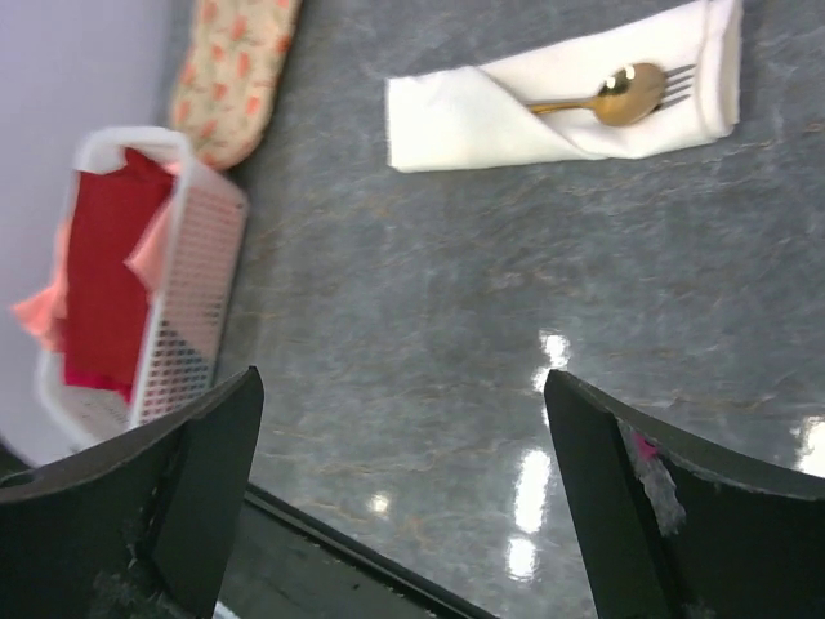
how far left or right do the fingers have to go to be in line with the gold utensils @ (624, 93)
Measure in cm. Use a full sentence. Measured left/right from the fingertips, the gold utensils @ (624, 93) sits 14.0cm to the right.
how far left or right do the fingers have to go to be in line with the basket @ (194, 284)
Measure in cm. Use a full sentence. Measured left/right from the fingertips, the basket @ (194, 284) sits 22.3cm to the left.
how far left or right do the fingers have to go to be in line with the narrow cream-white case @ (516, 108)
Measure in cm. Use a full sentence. Measured left/right from the fingertips, the narrow cream-white case @ (516, 108) sits 8.0cm to the right.
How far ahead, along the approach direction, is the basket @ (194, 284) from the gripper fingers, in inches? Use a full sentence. Along where the gripper points, the separation between its tips and the basket @ (194, 284) is 11.2in.
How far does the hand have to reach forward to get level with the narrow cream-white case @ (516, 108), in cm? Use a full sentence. Projected onto the approach axis, the distance from the fingertips to the narrow cream-white case @ (516, 108) comes to 26.4cm.
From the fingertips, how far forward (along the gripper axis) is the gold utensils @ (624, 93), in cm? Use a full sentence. The forward offset of the gold utensils @ (624, 93) from the gripper's fingertips along the tool axis is 22.9cm.
